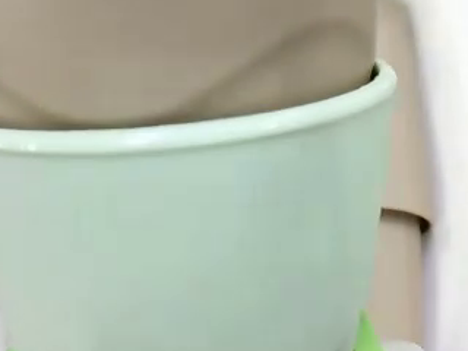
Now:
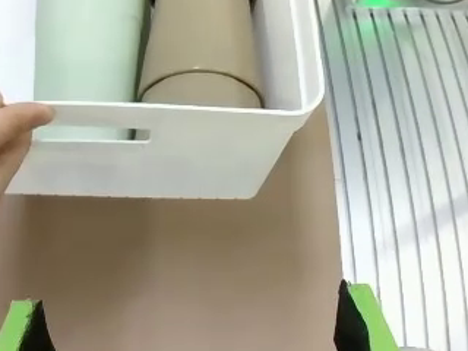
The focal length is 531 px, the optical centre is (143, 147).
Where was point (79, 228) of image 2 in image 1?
out of view
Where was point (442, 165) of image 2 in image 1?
out of view
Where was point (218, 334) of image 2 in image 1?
out of view
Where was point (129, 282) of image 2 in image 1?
out of view
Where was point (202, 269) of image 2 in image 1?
out of view
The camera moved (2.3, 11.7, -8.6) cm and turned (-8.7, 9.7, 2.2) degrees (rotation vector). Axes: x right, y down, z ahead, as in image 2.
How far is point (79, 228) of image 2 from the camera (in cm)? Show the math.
Same point in image 1: out of view, so can't triangulate
Depth ≈ 53.5 cm
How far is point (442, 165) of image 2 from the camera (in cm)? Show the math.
Same point in image 1: out of view, so can't triangulate
Depth ≈ 65.9 cm
